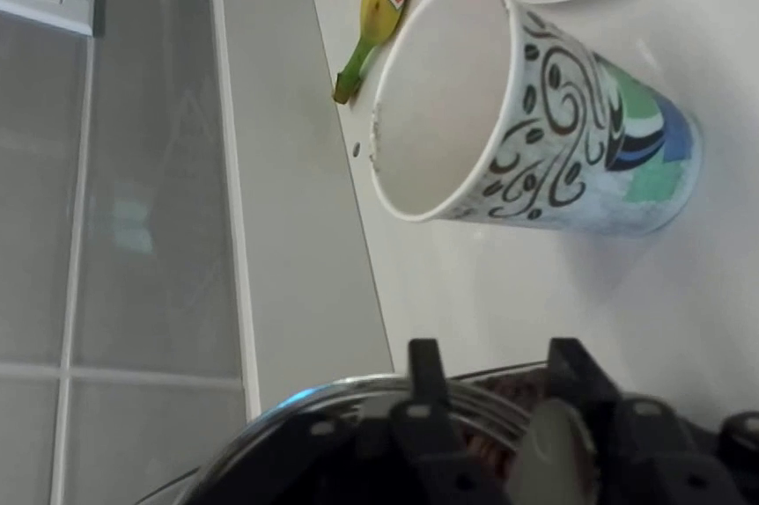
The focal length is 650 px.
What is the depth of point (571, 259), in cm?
31.3
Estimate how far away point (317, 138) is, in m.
0.531
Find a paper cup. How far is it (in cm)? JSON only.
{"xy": [526, 139], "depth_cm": 20.4}
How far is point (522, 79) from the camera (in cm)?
19.5
